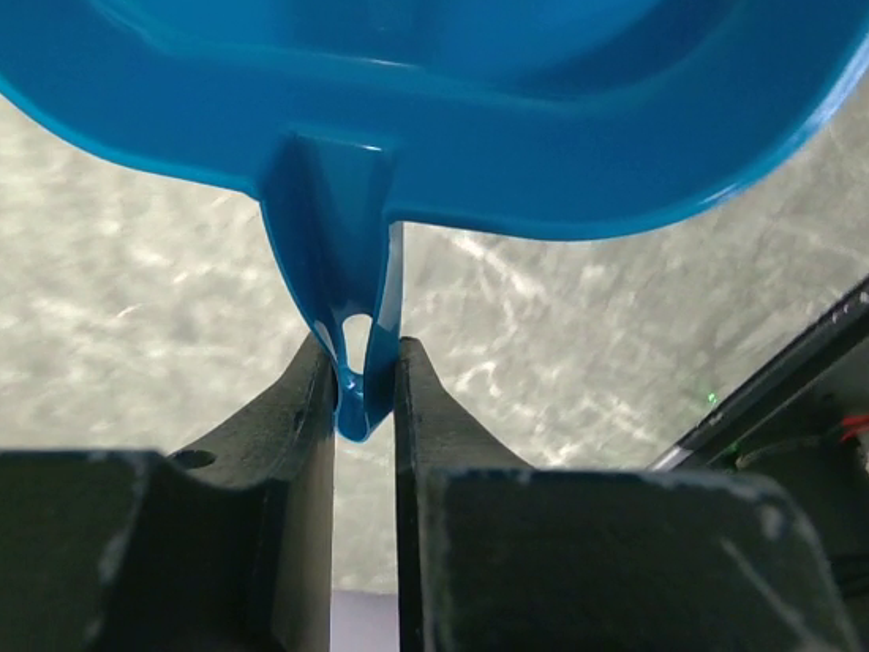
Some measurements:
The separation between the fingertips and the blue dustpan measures 8 cm.
